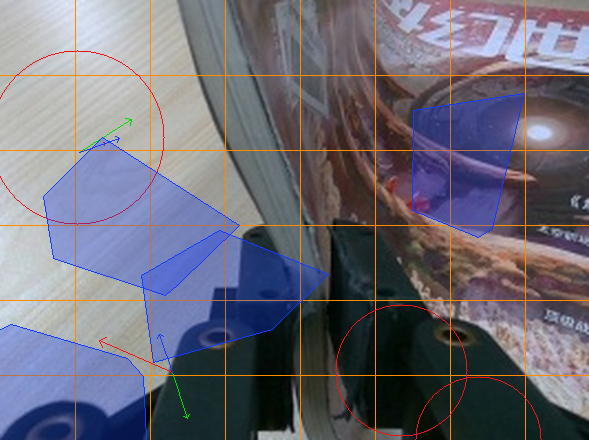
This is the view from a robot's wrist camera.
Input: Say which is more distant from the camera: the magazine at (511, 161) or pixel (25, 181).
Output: pixel (25, 181)
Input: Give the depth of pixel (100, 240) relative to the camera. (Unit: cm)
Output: 19.4 centimeters
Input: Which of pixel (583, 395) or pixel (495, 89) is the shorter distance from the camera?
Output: pixel (583, 395)
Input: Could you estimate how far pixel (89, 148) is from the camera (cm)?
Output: 23.5 centimeters
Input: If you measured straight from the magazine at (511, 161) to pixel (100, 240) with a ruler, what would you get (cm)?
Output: 16.8 centimeters
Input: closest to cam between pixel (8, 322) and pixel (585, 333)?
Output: pixel (585, 333)
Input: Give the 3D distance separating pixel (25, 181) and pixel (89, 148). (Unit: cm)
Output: 3.4 centimeters
